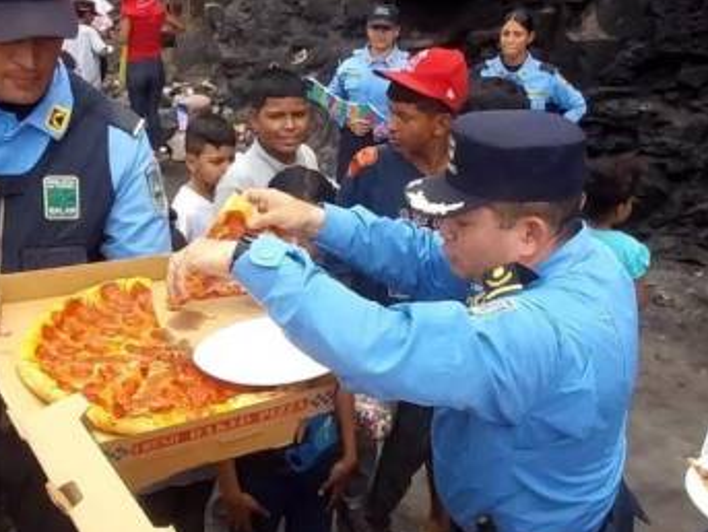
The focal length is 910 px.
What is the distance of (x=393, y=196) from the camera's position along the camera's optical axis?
4.83 meters

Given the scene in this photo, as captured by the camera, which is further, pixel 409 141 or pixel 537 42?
pixel 537 42

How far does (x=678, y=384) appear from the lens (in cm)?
703

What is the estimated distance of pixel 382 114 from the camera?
7934 millimetres

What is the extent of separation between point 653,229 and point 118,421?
848cm

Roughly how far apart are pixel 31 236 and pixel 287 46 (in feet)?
38.8

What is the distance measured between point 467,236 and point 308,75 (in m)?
11.5

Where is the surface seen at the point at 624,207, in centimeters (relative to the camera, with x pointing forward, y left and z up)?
(511, -147, 30)

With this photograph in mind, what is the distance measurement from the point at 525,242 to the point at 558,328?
31 cm

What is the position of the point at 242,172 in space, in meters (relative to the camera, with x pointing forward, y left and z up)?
(4.59, 0.56, 0.45)

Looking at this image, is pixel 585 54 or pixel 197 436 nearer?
pixel 197 436

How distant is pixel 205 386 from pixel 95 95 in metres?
1.14

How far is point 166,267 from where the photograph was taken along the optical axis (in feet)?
9.18

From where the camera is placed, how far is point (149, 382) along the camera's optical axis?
2.30 meters

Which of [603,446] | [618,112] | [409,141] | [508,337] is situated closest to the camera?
[508,337]

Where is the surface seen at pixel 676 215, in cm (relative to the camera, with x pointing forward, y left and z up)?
(959, -329, 48)

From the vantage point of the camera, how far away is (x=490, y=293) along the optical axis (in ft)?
7.79

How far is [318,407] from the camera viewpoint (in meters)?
2.38

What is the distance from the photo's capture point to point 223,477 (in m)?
3.29

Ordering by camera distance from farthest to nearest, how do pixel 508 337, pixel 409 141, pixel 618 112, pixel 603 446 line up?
pixel 618 112
pixel 409 141
pixel 603 446
pixel 508 337

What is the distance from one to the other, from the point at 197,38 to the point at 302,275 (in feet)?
48.1

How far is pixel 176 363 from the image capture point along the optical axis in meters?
2.41
